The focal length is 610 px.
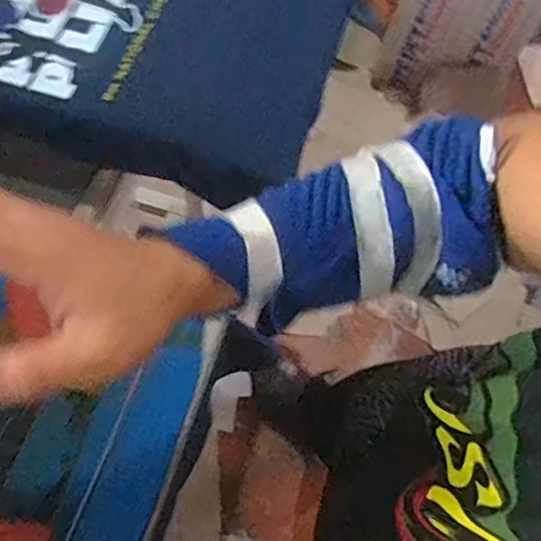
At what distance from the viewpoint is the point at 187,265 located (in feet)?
1.011

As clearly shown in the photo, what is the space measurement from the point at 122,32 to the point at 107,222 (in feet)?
0.758

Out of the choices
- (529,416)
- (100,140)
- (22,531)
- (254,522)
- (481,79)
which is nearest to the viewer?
(529,416)

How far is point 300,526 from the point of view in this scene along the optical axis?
1.344m

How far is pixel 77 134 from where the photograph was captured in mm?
698

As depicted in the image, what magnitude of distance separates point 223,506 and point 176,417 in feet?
3.156

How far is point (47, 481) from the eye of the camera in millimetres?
449

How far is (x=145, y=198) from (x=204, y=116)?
12.4 centimetres

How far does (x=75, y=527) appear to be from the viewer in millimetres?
443

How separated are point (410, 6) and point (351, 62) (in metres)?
0.249

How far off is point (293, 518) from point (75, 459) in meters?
0.993

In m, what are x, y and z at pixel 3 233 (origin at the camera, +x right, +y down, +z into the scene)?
(-0.116, -0.016, 0.251)

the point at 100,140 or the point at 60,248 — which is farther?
the point at 100,140

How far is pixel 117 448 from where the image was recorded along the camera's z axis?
1.544 feet

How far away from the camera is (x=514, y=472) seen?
10.13 inches

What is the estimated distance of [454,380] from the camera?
53.3 centimetres

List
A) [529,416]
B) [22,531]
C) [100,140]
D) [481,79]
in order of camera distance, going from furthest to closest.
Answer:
[481,79], [100,140], [22,531], [529,416]

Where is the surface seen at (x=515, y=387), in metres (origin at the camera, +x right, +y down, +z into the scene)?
(0.101, 0.049, 0.269)

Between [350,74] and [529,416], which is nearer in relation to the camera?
[529,416]

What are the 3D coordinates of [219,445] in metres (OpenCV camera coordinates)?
(-0.121, 0.401, 1.386)

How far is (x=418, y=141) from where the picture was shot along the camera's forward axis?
360 millimetres

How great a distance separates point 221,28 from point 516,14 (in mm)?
1027

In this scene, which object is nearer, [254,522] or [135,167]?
[135,167]
